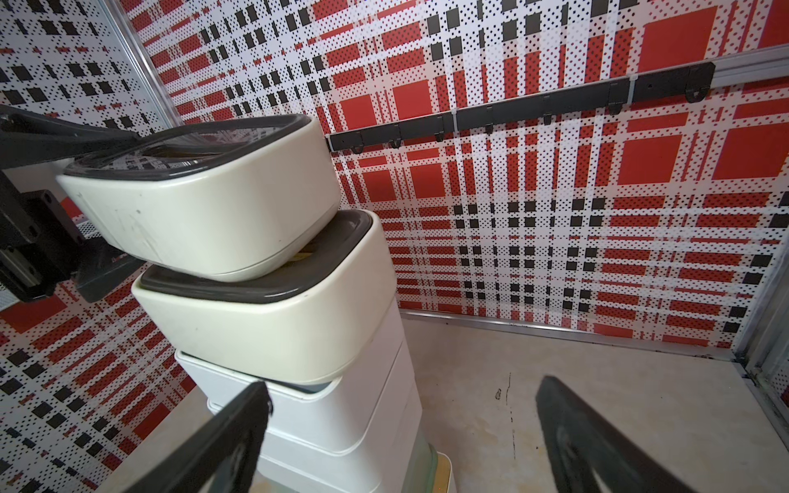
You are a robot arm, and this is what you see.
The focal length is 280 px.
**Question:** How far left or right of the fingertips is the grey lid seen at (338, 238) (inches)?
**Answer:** 1.7 inches to the left.

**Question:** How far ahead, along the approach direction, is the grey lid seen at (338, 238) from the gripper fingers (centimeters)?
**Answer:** 11.0 centimeters.

